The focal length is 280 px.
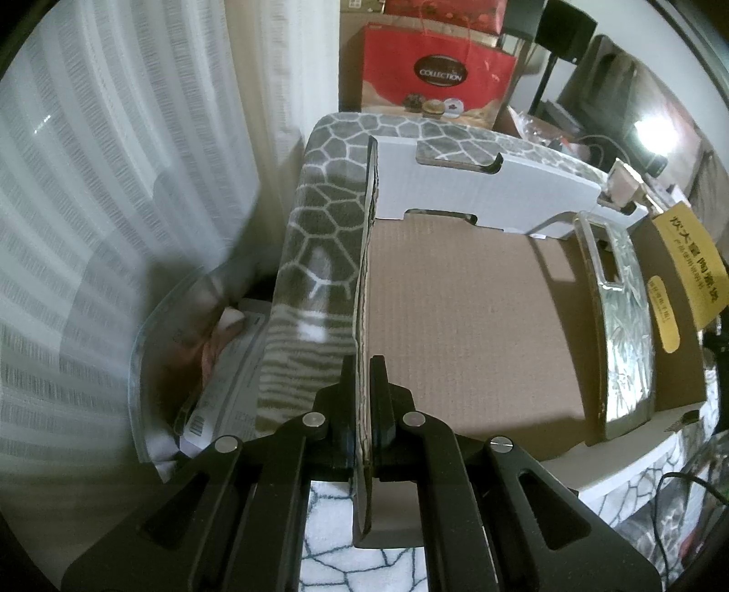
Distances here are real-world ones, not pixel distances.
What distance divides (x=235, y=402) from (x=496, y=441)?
1.276 ft

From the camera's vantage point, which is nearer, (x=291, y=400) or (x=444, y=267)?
(x=291, y=400)

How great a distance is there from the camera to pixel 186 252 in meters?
0.32

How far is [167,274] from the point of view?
0.30m

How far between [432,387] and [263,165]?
1.079 feet

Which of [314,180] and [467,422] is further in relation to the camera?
[314,180]

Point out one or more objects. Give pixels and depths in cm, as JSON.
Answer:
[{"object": "open cardboard box", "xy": [465, 319], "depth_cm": 15.0}]

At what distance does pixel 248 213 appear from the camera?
37.2 centimetres

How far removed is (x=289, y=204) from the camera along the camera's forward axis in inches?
14.35

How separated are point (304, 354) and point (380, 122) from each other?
0.23 meters

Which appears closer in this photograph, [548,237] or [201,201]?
[548,237]

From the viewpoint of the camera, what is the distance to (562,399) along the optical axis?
129mm

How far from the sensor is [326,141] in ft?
0.74

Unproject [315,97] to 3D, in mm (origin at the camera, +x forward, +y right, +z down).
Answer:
(314, -66, -270)

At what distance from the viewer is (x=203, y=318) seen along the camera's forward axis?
405 mm

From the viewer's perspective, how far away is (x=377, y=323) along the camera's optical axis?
0.15 metres

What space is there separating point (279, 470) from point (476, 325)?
12.7cm

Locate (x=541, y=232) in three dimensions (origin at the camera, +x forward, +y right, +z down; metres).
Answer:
(0.179, 0.135, -0.047)
